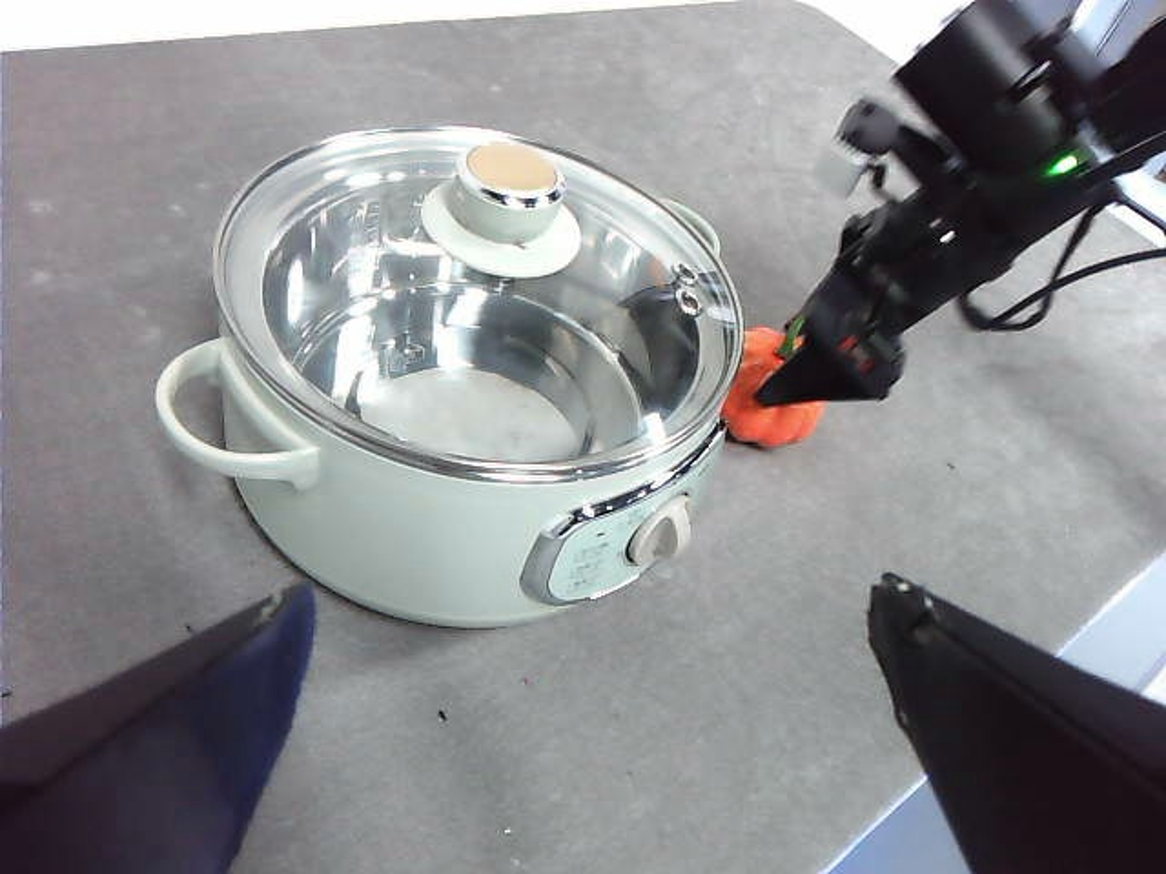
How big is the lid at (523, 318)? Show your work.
True size: about 23.8 cm
Edge pixels: (221, 227), (730, 381)
Apparent size = sqrt((730 - 221)^2 + (381 - 227)^2) = 532 px
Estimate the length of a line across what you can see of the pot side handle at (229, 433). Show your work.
True size: about 3.4 cm
Edge pixels: (197, 461), (264, 404)
Apparent size = sqrt((264 - 197)^2 + (461 - 404)^2) = 88 px
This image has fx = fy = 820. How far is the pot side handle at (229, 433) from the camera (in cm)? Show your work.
Distance from the camera = focal length * true size / apparent size = 820 * 3.4 / 88 = 31.7 cm
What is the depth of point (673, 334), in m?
0.44
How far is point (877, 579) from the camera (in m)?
0.50
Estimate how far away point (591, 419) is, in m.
0.50
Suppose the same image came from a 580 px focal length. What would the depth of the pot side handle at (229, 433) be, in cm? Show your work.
Distance from the camera = focal length * true size / apparent size = 580 * 3.4 / 88 = 22.4 cm
